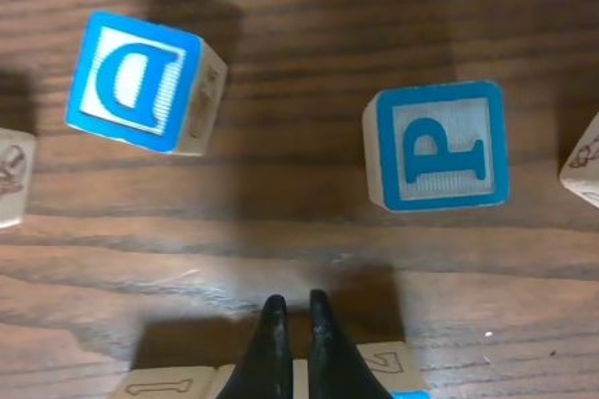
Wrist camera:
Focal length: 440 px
1. Where is the cube at <431, 125> relative to my fingertips, in my own frame? [cm] Answer in a sentence.
In the tool frame, the cube at <431, 125> is offset from the fingertips by 3.5 centimeters right, 3.8 centimeters up and 2.7 centimeters forward.
2. Which side of the fingers is the block at <151, 73> on, and how far over? [cm] Answer in a sentence.
In the left-right direction, the block at <151, 73> is displaced from the claw by 3.4 centimeters left.
3. How far away along the pointing direction is the block at <151, 73> from the gripper fingertips? [cm] Answer in a sentence.
The along-axis distance from the fingertips to the block at <151, 73> works out to 3.7 centimeters.
4. vertical gripper-frame offset to the block at <151, 73>? [cm] Answer in a sentence.
According to the wrist camera, the block at <151, 73> sits relative to the claw's center line at 4.9 centimeters up.
